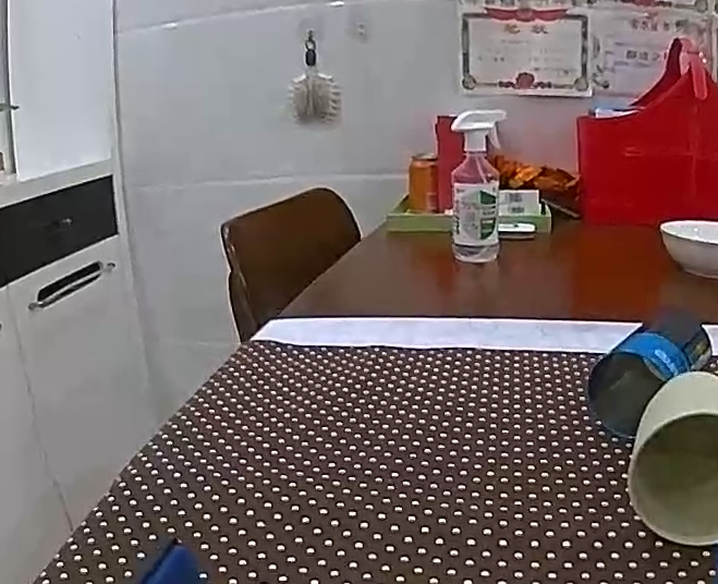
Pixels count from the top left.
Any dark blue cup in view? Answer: Yes.
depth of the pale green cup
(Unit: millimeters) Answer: 338 millimeters.
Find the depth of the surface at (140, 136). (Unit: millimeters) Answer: 1580 millimeters.
